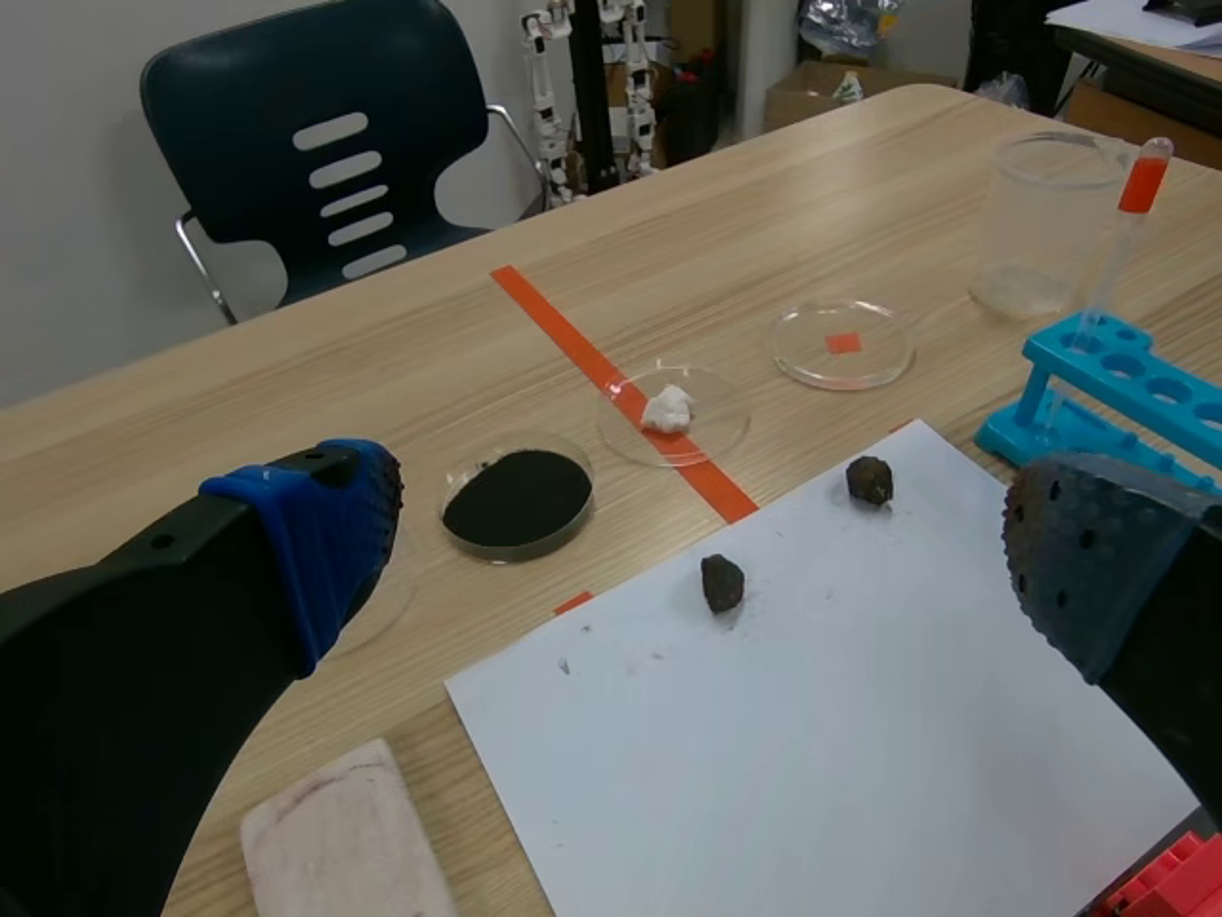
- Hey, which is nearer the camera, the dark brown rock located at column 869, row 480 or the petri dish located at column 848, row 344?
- the dark brown rock
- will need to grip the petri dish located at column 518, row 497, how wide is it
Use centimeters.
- roughly 8.8 centimetres
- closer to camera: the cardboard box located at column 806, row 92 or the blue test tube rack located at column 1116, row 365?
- That's the blue test tube rack.
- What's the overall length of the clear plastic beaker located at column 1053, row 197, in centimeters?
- Best guess, 12.4 centimetres.
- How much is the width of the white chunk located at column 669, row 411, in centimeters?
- Close to 2.7 centimetres.
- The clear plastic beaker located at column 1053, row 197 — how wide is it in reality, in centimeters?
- Roughly 7.1 centimetres.
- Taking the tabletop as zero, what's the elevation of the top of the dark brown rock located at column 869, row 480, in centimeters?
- Its top is 2.0 centimetres up.
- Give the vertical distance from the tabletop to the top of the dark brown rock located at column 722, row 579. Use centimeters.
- It reaches 1.8 centimetres.
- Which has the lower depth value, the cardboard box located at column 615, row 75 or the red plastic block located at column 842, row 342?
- The red plastic block, it seems.
